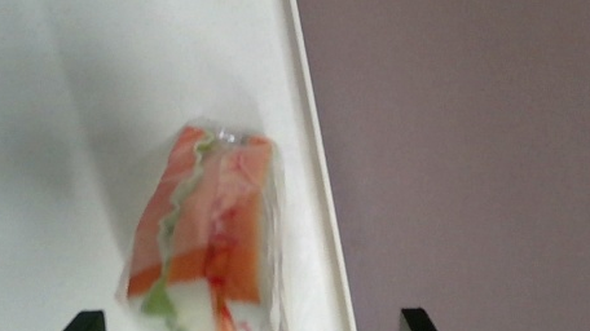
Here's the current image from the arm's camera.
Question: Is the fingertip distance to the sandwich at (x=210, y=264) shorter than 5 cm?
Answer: yes

